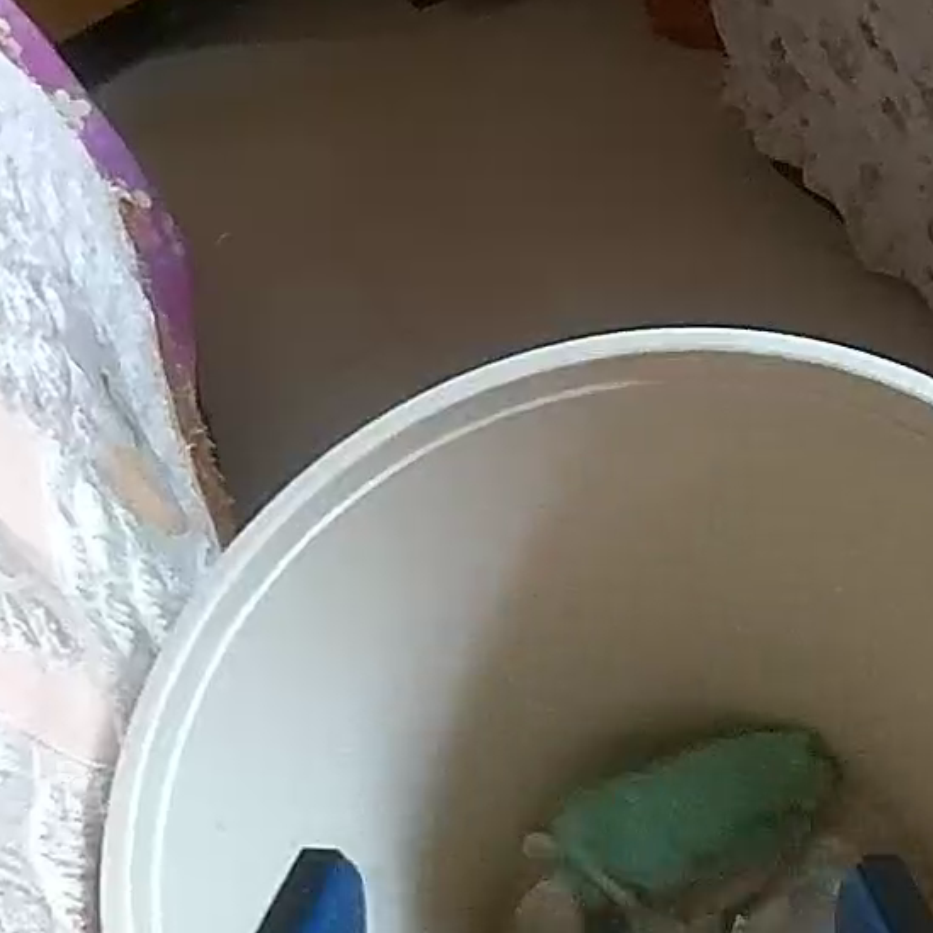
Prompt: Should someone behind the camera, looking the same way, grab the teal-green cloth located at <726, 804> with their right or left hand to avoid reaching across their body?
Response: right

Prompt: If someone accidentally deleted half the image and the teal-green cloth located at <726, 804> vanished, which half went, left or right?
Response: right

